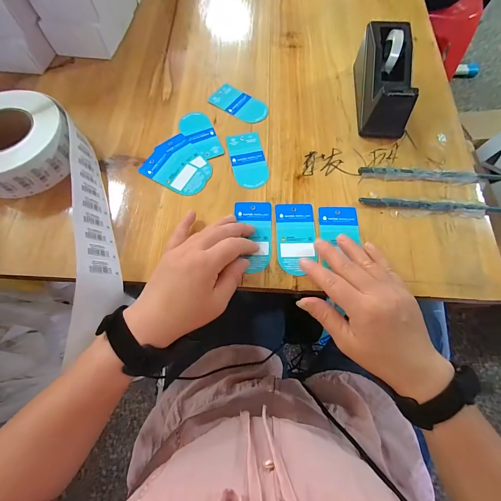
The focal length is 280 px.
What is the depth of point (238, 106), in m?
0.42
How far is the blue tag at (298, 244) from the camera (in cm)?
33.7
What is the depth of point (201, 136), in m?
0.40
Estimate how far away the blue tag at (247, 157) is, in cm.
38.5
